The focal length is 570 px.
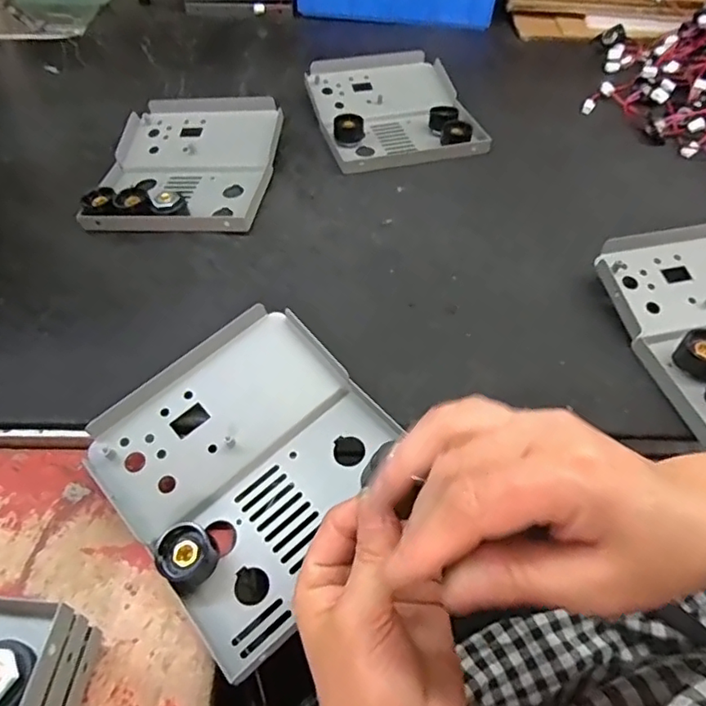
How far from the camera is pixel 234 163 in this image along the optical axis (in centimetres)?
54.7

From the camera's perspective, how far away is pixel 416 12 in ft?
2.645

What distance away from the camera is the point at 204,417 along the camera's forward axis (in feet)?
1.191

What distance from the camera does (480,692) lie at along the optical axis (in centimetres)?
39.1

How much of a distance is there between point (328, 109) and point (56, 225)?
30.2 centimetres

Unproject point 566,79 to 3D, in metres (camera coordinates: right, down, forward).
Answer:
(0.264, -0.338, 0.704)

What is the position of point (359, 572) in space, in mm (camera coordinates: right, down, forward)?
(2, 89, 231)

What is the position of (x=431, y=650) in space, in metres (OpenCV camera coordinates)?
(0.033, 0.125, 0.240)

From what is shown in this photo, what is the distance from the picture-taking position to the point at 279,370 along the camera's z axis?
1.238ft

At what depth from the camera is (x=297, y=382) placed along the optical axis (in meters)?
0.375

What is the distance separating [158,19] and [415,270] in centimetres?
66.5

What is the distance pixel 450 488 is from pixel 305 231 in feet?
1.132

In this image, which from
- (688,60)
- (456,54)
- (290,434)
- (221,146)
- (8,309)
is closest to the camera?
(290,434)

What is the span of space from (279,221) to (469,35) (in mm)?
489

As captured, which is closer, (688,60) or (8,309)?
(8,309)

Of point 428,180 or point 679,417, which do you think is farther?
point 428,180

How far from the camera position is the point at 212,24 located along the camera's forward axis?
82.8 cm

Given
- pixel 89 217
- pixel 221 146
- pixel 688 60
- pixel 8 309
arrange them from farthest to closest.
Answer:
pixel 688 60, pixel 221 146, pixel 89 217, pixel 8 309

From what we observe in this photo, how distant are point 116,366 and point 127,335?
0.030m

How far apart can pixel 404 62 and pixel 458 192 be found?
0.760 feet

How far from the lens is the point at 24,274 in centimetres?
47.3

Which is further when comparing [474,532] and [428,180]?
[428,180]

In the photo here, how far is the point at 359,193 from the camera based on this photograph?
53.4 centimetres
